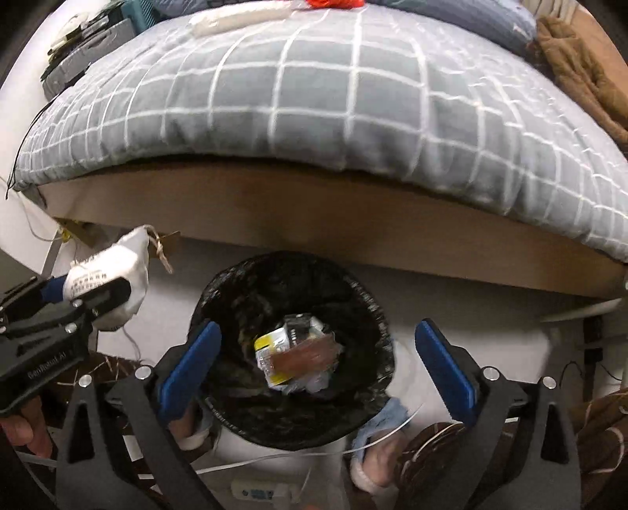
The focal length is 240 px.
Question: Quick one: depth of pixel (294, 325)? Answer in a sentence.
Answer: The depth of pixel (294, 325) is 526 mm.

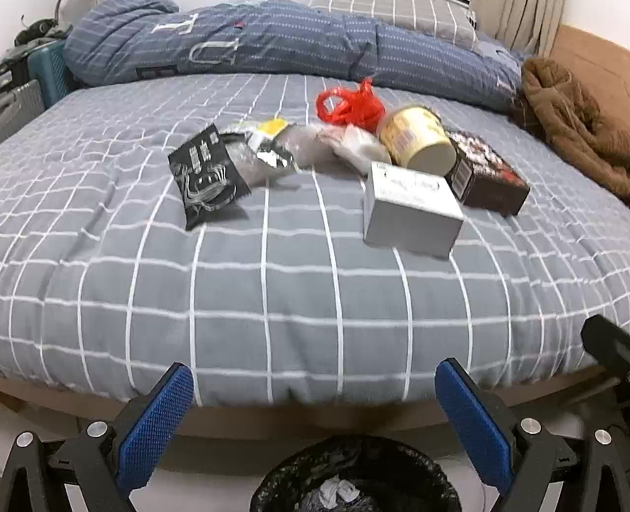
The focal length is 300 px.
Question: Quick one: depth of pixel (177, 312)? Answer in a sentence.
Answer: The depth of pixel (177, 312) is 179 mm.

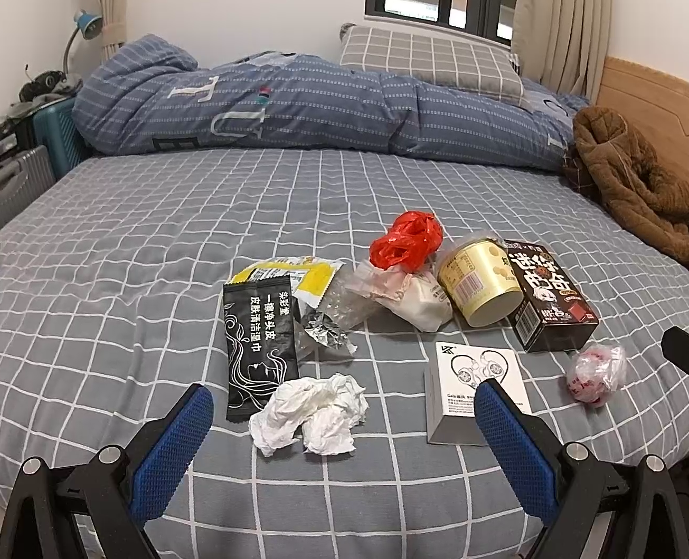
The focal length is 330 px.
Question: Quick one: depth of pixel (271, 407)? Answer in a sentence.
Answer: The depth of pixel (271, 407) is 201 mm.

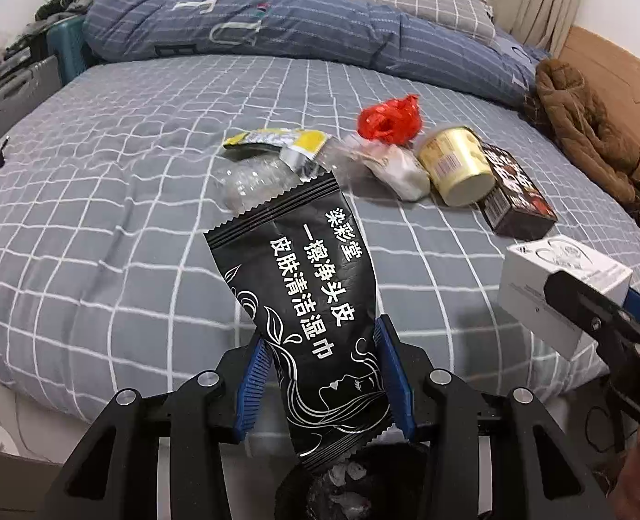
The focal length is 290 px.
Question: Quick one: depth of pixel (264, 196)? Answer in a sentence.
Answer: The depth of pixel (264, 196) is 228 mm.

